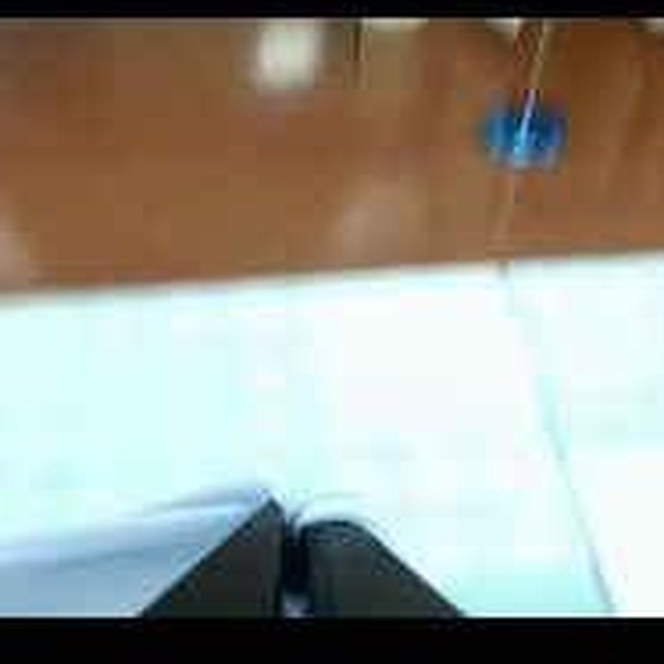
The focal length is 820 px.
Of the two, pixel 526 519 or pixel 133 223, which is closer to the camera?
pixel 526 519

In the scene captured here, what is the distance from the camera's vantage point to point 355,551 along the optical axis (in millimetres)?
158

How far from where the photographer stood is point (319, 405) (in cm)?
82.2

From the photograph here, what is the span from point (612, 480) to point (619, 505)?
27mm

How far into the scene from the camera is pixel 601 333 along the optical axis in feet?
2.952

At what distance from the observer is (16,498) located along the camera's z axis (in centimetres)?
74.2

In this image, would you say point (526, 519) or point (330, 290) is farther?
point (330, 290)

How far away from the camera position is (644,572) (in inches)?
27.70

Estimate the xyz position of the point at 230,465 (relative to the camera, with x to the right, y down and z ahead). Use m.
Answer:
(-0.097, 0.128, 0.772)

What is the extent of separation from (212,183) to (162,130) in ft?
0.454

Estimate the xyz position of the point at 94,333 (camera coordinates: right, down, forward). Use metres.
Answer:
(-0.256, 0.002, 0.871)

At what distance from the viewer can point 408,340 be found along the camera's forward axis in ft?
2.900

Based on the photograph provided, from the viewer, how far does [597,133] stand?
1.142 metres

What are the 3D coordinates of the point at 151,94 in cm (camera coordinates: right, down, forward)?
(-26.0, -34.3, 118.4)

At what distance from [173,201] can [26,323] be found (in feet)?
0.830

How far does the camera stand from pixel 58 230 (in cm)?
98.8

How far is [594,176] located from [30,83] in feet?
2.631

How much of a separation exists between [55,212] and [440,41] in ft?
2.141

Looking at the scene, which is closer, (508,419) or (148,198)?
(508,419)

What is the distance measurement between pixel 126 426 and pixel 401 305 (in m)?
0.330

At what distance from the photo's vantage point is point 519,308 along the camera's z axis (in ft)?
3.025
